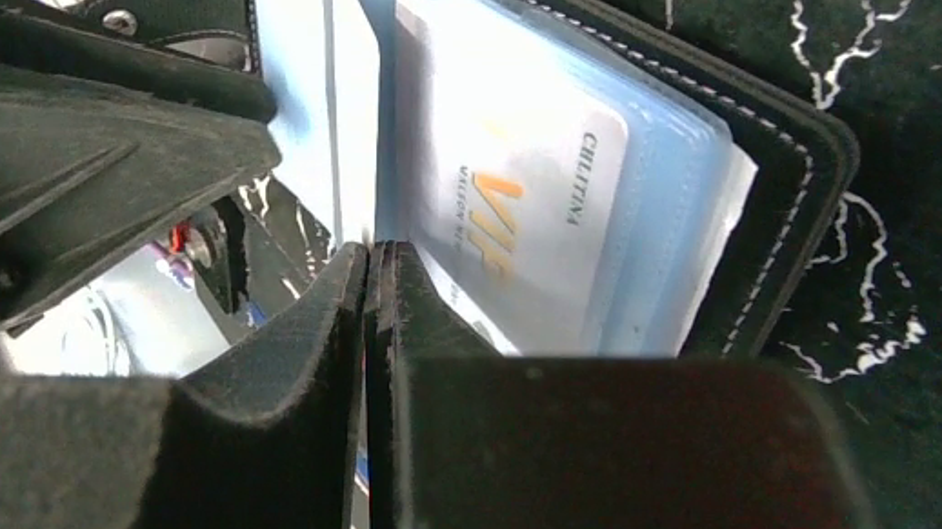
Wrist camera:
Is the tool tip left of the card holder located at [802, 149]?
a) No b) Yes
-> b) Yes
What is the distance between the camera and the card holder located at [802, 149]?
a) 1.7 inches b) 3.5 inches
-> b) 3.5 inches
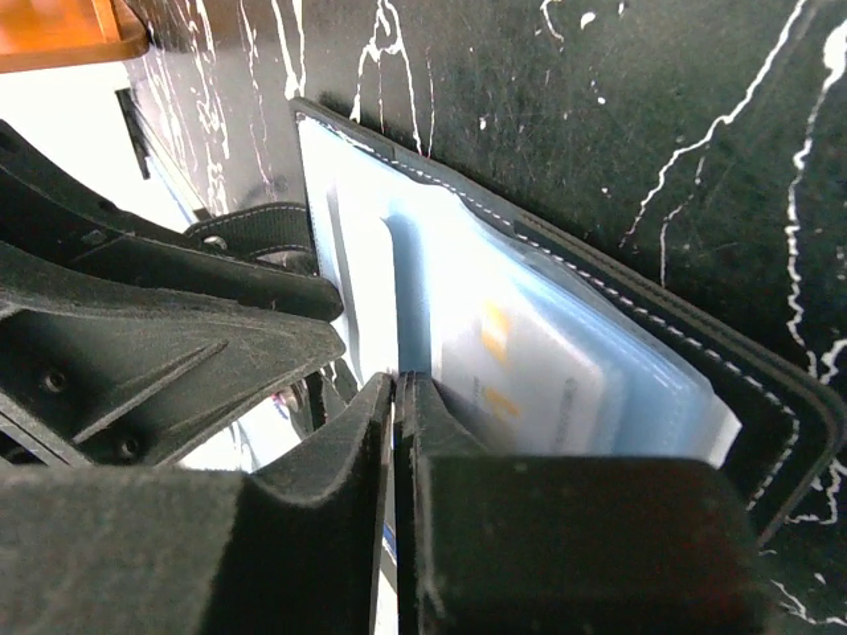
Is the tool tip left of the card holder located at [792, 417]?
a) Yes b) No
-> a) Yes
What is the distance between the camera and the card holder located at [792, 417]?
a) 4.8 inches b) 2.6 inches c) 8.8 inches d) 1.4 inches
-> b) 2.6 inches
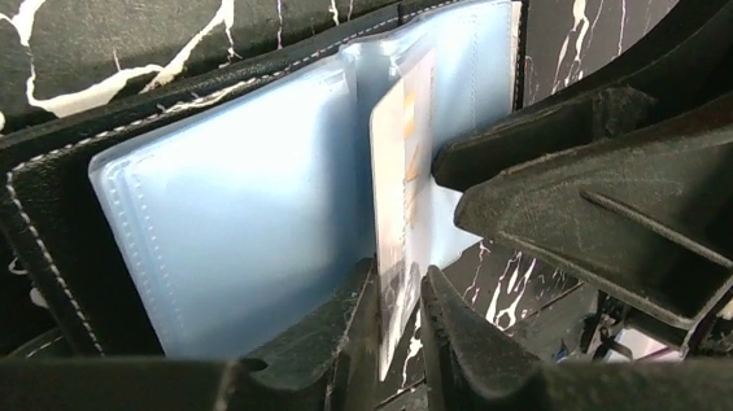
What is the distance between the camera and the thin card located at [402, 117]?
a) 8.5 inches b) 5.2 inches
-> b) 5.2 inches
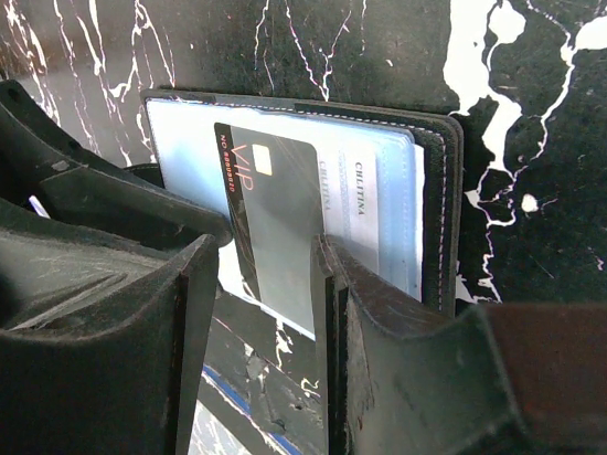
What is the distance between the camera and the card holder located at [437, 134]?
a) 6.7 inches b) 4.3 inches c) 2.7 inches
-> b) 4.3 inches
